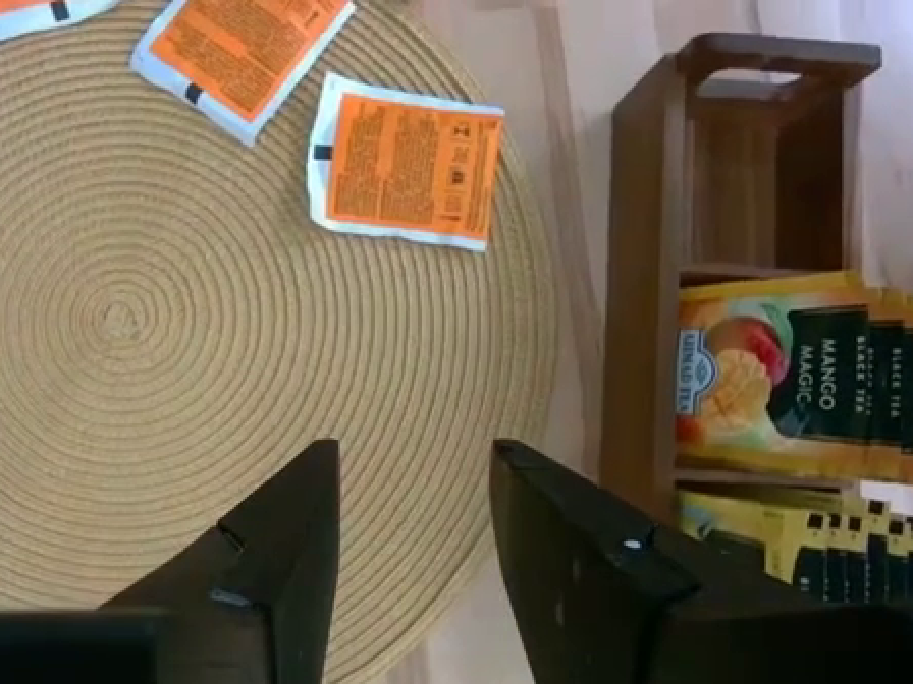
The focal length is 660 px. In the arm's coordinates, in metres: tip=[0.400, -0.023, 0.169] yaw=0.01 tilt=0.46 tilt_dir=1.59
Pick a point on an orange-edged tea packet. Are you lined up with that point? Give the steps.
Orange-edged tea packet: at (773, 383)
Where the gripper would land: (391, 445)
Gap right in the image ~ 0.129 m
Gap up in the image ~ 0.024 m
Image right, in the arm's axes = (cos(yaw), sin(yaw)) = (cos(0.01), sin(0.01)) = (1.000, 0.010)
Image up, in the arm's axes = (-sin(yaw), cos(yaw)) = (-0.010, 1.000)
Move = gap right * image right + gap up * image up = 0.129 * (1.000, 0.010) + 0.024 * (-0.010, 1.000) = (0.129, 0.025) m
Goal = tip + move = (0.400, -0.023) + (0.129, 0.025) = (0.529, 0.002) m
Length of the move = sqrt(0.129**2 + 0.025**2) = 0.131 m
Lined up (within 0.02 m)? 0.131 >= 0.02, so no
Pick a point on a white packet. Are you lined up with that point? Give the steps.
White packet: at (402, 159)
Where the gripper would land: (391, 445)
Gap right in the image ~ 0.004 m
Gap up in the image ~ 0.122 m
Image right, in the arm's axes = (cos(yaw), sin(yaw)) = (cos(0.01), sin(0.01)) = (1.000, 0.010)
Image up, in the arm's axes = (-sin(yaw), cos(yaw)) = (-0.010, 1.000)
Move = gap right * image right + gap up * image up = 0.004 * (1.000, 0.010) + 0.122 * (-0.010, 1.000) = (0.003, 0.122) m
Goal = tip + move = (0.400, -0.023) + (0.003, 0.122) = (0.403, 0.099) m
Length of the move = sqrt(0.003**2 + 0.122**2) = 0.122 m
Lined up (within 0.02 m)? 0.122 >= 0.02, so no
